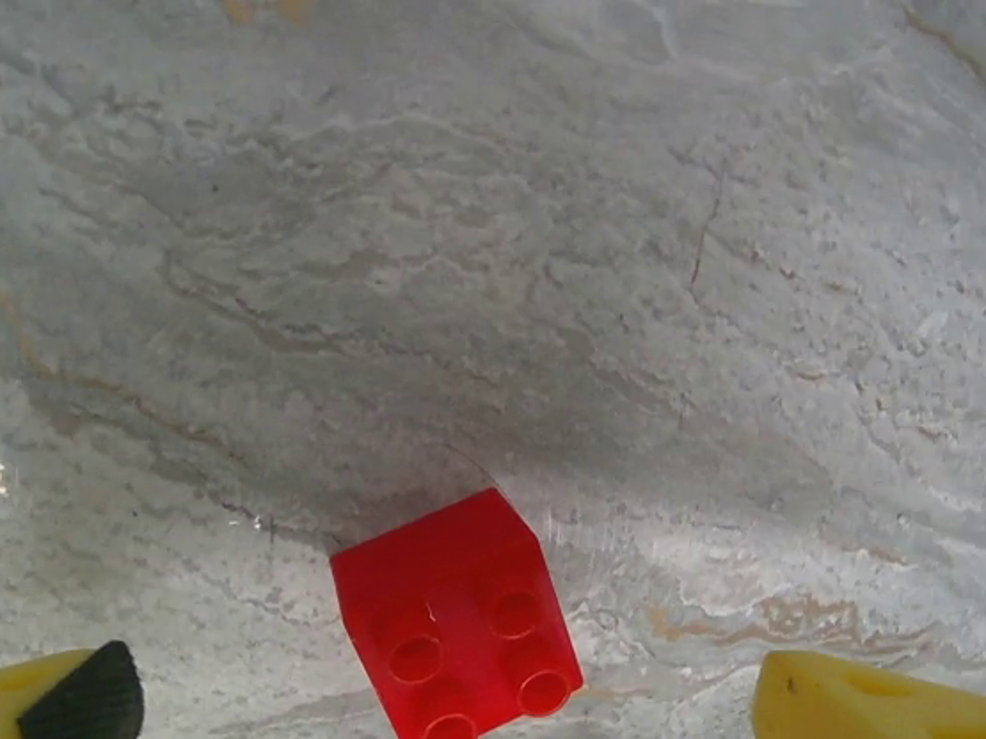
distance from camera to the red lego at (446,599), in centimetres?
about 10.2 centimetres

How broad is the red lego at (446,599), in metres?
about 0.031 metres

